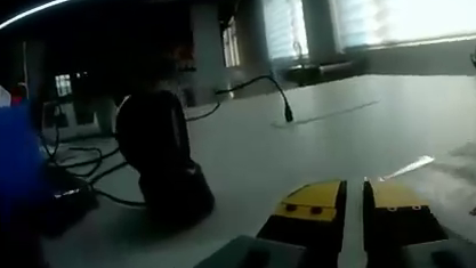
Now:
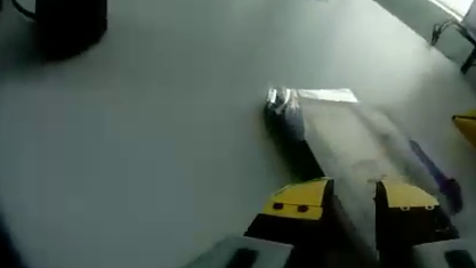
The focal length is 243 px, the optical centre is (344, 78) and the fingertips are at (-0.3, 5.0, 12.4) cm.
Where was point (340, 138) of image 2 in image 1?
[427, 190]
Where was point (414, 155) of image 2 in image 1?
out of view
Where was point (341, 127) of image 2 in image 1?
[427, 182]
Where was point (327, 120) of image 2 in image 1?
[414, 183]
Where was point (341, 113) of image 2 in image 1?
[424, 173]
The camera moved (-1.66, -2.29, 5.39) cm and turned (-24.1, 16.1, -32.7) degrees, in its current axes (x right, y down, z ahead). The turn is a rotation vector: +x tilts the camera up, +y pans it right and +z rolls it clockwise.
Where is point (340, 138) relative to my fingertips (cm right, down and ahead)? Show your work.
Same point in image 1: (427, 190)
Lens distortion: too large to triangulate
Depth by eye ≈ 17.8 cm
Right of the camera = (x − centre x) × depth ÷ focal length = (340 − 344) × 17.8 ÷ 243 = -0.3 cm
Down from the camera = (y − centre y) × depth ÷ focal length = (138 − 78) × 17.8 ÷ 243 = 4.4 cm
Offset = (right, down, depth) − fingertips = (-0.3, 4.4, 17.8) − (-0.3, 5.0, 12.4) = (0.0, -0.6, 5.4) cm
Between the fingers? no
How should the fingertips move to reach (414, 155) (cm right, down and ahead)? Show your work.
Same point in image 1: out of view, so can't triangulate
Depth by eye ≈ 21.7 cm
Right of the camera ≈ 6.7 cm
Down from the camera ≈ 7.3 cm
Offset = (right, down, depth) − fingertips = (6.7, 7.3, 21.7) − (-0.3, 5.0, 12.4) = (7.0, 2.3, 9.3) cm
Between the fingers? no
